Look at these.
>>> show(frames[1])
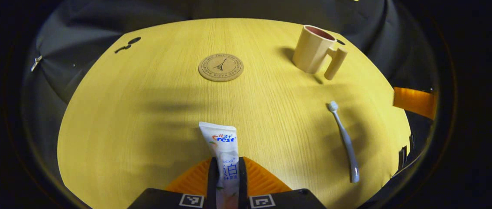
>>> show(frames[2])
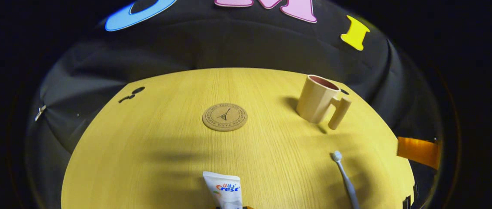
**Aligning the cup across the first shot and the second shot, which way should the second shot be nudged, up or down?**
up

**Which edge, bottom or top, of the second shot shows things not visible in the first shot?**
top

